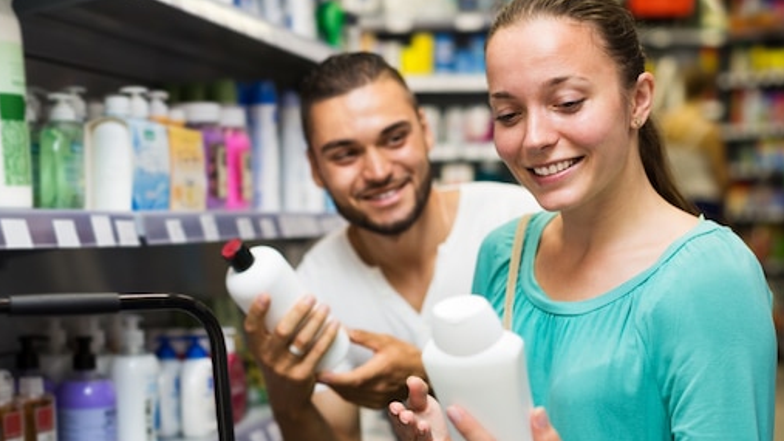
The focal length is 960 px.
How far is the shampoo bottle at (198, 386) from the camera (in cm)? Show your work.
Opposite edges: (194, 335), (199, 437)
True span ≈ 24.3 cm
Span in the image = √((199 - 194)² + (437 - 335)²) = 102 px
Depth = focal length · true span / span in the image = 960 · 24.3 / 102 = 228.7 cm
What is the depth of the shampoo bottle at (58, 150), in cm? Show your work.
Opposite edges: (61, 92), (60, 207)
True span ≈ 22.5 cm
Span in the image = √((61 - 60)² + (207 - 92)²) = 115 px
Depth = focal length · true span / span in the image = 960 · 22.5 / 115 = 187.8 cm
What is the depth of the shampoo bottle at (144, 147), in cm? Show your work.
Opposite edges: (140, 86), (154, 211)
True span ≈ 27.1 cm
Span in the image = √((154 - 140)² + (211 - 86)²) = 126 px
Depth = focal length · true span / span in the image = 960 · 27.1 / 126 = 206.5 cm
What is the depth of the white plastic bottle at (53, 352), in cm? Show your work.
Opposite edges: (55, 317), (55, 386)
True span ≈ 14.6 cm
Span in the image = 386 - 317 = 69 px
Depth = focal length · true span / span in the image = 960 · 14.6 / 69 = 203.1 cm
